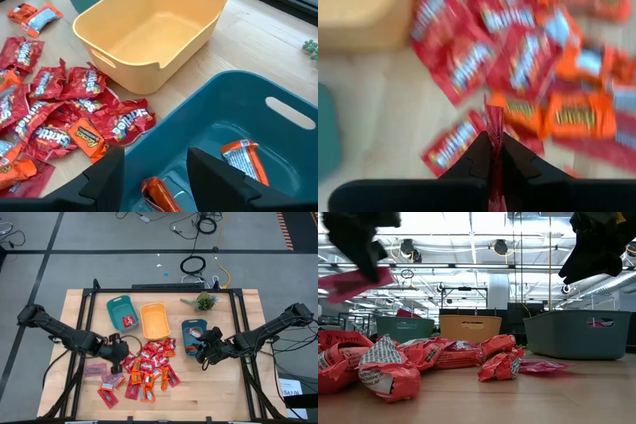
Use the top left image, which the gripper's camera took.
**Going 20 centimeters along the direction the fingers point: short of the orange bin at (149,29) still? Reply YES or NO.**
YES

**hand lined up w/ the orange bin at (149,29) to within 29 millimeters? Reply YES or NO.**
NO

